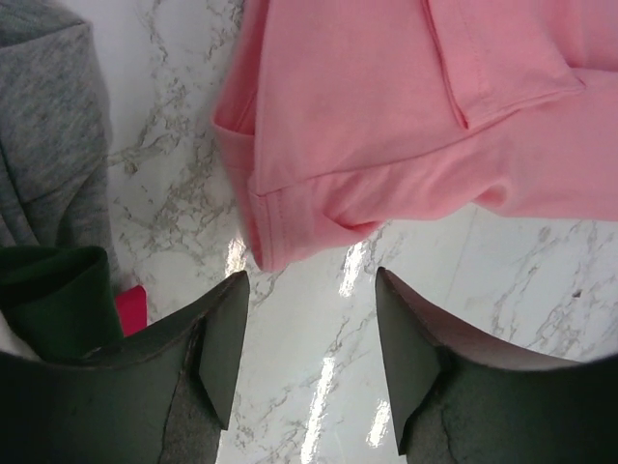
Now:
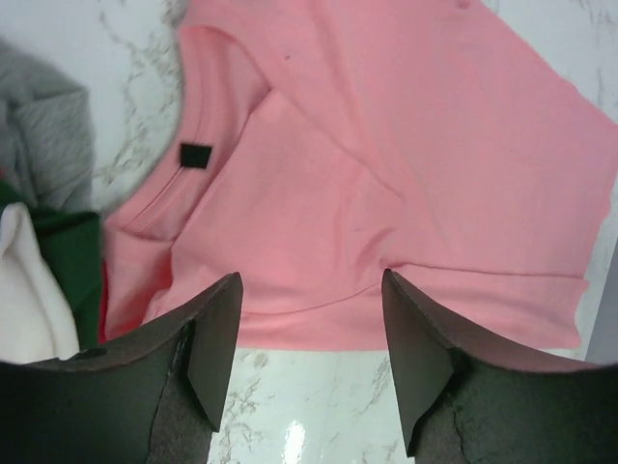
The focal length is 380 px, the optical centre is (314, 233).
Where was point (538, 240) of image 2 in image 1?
out of view
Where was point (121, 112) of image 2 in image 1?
[146, 62]
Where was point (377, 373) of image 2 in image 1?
hidden
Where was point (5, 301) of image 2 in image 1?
out of view
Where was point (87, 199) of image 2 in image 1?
[101, 201]
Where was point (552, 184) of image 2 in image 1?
out of view
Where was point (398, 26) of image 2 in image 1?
out of view
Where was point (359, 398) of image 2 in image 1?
hidden
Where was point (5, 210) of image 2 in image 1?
out of view
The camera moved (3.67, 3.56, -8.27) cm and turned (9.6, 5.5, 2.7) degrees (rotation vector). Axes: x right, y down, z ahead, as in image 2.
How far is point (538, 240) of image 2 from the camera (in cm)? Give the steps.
Match in image 1: out of view, so can't triangulate
Estimated depth ≈ 48.4 cm
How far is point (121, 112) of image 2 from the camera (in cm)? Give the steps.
Match in image 1: (146, 62)
Lens distortion: small
Corrected for the turn = (146, 62) rotated by (-9.6, -5.5, -2.7) degrees = (105, 136)
Shift in y = 136 - 112 = 24 px
Pixels from centre = 136 - 233 = -97 px
Depth = (focal length × move down - pixels from centre × move ahead) / shift = (380 × 3.56 - (-97) × (-8.27)) / 24 = (1352.8 - 802.19) / 24 = 550.61 / 24 = 22.9 cm
